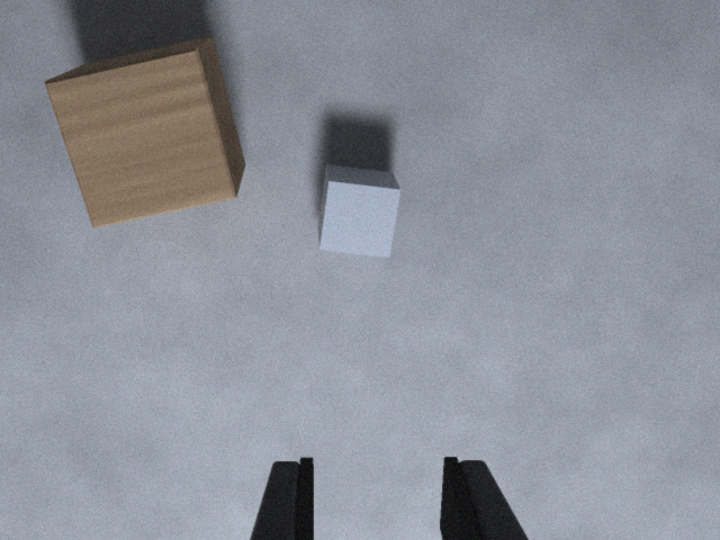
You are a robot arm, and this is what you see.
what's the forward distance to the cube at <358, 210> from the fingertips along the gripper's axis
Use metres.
0.188 metres
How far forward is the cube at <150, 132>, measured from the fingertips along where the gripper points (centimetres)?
16.2 centimetres
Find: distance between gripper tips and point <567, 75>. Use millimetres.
240 millimetres
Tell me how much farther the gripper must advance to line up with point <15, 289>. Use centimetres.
21.4 centimetres
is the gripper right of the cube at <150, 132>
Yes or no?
yes
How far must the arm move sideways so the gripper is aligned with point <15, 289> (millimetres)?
left 142 millimetres
